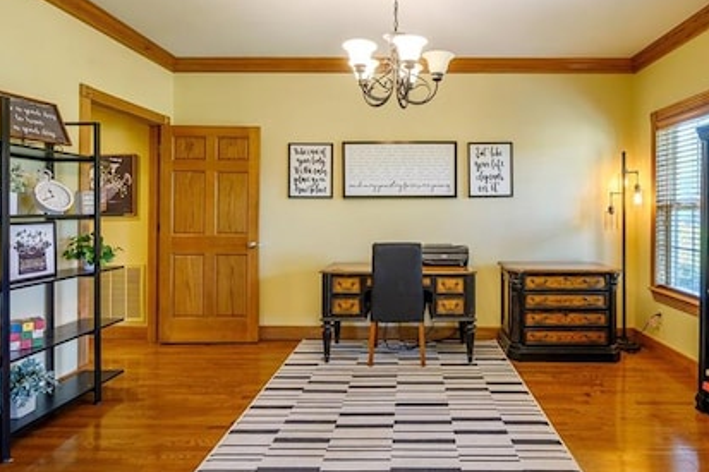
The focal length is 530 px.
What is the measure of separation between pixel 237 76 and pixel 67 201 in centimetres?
218

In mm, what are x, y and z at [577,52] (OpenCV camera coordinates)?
(1956, -1608, 4368)

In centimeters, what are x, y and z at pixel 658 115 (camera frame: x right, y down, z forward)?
(253, -100, 411)

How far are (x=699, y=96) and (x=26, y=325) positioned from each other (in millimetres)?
4500

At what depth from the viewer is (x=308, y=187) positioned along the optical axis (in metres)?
4.90

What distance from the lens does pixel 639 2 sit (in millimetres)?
3246

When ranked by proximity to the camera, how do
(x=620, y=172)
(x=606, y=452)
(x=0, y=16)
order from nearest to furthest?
(x=606, y=452)
(x=0, y=16)
(x=620, y=172)

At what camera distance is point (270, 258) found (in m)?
4.99

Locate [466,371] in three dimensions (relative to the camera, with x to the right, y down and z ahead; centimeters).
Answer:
(84, 100, 390)

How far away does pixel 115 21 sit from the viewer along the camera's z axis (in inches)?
157

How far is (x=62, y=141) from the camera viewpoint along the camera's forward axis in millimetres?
3229

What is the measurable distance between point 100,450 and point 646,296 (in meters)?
4.15

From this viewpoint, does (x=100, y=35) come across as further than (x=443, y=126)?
No

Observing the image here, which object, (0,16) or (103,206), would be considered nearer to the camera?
(0,16)

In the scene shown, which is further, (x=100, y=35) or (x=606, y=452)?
(x=100, y=35)

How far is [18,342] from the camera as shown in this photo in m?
3.06

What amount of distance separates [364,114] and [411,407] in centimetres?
268

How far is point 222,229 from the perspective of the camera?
4.89 metres

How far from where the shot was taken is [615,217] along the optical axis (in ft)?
15.1

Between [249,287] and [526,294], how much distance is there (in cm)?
241

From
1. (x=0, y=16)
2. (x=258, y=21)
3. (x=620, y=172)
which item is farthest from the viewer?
(x=620, y=172)

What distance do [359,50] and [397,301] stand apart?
1.96 meters

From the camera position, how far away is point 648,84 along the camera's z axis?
431cm
